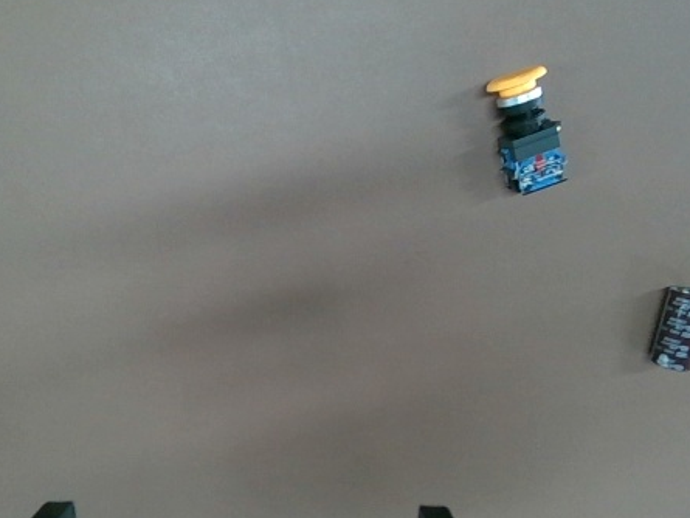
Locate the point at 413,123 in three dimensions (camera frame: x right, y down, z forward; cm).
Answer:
(4.7, -9.6, 44.2)

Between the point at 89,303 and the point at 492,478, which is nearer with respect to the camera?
the point at 89,303

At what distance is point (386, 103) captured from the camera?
43.6 centimetres

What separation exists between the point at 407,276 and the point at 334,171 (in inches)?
3.88

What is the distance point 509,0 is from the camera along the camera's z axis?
43.1 cm

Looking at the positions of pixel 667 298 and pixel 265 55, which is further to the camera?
pixel 667 298

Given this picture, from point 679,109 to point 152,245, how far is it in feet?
1.30

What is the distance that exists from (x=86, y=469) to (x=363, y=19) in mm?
410

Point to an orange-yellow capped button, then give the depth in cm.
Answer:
(526, 132), 42.8 cm

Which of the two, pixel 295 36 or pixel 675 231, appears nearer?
pixel 295 36

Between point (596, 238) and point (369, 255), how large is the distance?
0.575 ft

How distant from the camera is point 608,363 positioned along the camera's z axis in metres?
0.51

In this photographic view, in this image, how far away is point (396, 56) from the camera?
1.408 feet

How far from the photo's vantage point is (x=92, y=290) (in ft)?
1.44

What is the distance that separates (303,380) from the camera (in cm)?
47.8

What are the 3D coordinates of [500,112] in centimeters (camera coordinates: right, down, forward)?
(10.9, -10.3, 44.6)

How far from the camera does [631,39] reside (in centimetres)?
44.8

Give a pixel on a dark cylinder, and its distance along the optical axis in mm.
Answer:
(683,328), 480 mm

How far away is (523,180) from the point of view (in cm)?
43.4
